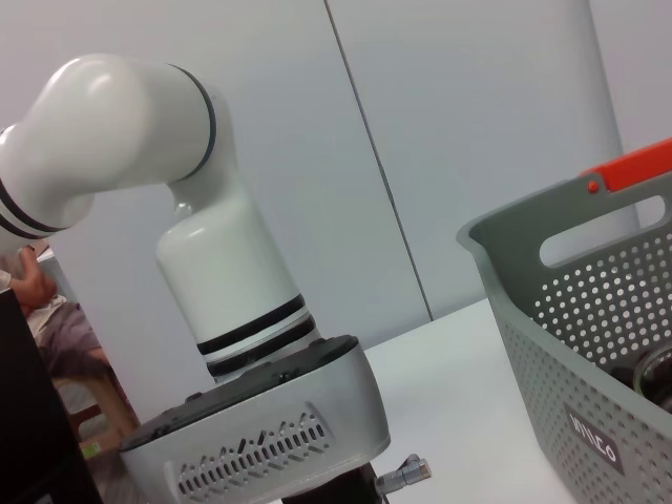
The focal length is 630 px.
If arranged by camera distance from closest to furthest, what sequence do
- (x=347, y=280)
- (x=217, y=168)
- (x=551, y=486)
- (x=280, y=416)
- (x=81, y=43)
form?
(x=280, y=416) < (x=217, y=168) < (x=551, y=486) < (x=81, y=43) < (x=347, y=280)

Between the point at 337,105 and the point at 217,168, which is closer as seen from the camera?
the point at 217,168

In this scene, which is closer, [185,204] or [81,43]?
[185,204]

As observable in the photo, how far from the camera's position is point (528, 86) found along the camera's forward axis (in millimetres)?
760

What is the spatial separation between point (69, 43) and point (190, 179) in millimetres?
432

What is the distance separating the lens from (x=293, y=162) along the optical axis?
0.742m

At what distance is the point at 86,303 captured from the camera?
754 mm

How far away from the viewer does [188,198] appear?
1.103 ft

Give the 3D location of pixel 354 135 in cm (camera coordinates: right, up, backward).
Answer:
(1.4, 14.1, -74.4)

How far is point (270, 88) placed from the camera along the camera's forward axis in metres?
0.714

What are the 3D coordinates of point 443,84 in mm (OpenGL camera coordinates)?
(118, 200, -744)

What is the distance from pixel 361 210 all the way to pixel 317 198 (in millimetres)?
56

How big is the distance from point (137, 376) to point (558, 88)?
617mm

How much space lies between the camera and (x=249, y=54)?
2.298ft

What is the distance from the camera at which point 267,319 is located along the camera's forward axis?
0.323 meters

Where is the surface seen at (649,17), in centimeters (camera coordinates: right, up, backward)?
(32.5, 25.3, -68.0)

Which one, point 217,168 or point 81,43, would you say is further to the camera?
point 81,43

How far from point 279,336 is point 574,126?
1.947ft

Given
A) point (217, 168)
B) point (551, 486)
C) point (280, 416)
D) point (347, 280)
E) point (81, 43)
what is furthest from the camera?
point (347, 280)

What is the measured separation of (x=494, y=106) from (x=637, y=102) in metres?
0.161

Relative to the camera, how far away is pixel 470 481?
0.511 meters

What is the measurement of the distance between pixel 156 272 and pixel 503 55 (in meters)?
0.479

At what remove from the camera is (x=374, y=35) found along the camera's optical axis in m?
0.716
